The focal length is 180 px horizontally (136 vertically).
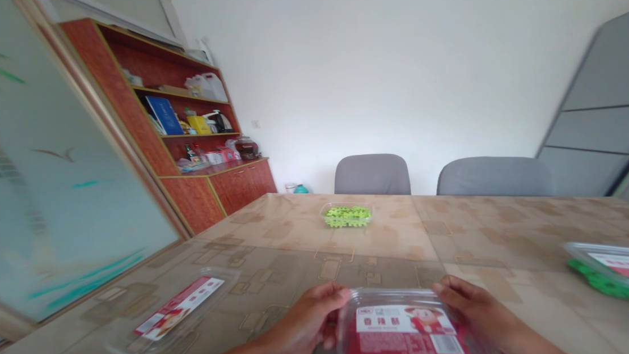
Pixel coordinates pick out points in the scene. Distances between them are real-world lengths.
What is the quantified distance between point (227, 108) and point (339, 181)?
1.490m

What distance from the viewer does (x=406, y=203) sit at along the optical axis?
1.954 feet

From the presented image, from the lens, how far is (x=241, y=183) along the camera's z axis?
1674mm

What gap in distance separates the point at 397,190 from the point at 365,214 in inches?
20.64

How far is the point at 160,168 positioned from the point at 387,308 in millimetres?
1701

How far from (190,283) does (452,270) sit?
0.513m

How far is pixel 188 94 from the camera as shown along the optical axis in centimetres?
156.9

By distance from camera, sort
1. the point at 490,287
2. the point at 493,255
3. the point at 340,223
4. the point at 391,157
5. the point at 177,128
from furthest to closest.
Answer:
1. the point at 177,128
2. the point at 391,157
3. the point at 340,223
4. the point at 493,255
5. the point at 490,287

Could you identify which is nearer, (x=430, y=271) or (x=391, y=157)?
(x=430, y=271)

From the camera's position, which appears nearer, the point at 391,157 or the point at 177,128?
the point at 391,157

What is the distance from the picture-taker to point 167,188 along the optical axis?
1523mm

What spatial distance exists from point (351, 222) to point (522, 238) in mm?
410

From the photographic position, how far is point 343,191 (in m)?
0.994

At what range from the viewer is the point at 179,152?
1.601 meters

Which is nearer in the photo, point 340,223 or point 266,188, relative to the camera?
point 340,223

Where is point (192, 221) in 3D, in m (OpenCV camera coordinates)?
(-0.976, 0.485, 1.596)

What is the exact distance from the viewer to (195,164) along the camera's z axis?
5.315 ft

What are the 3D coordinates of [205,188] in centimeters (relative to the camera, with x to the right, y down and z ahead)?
(-75.2, 11.1, 138.6)

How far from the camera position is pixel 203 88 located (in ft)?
5.469

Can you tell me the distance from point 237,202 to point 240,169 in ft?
1.222

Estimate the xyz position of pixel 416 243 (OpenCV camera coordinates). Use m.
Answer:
(0.245, 0.214, 0.386)

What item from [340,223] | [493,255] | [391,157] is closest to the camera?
[493,255]

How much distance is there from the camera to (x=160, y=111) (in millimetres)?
1347
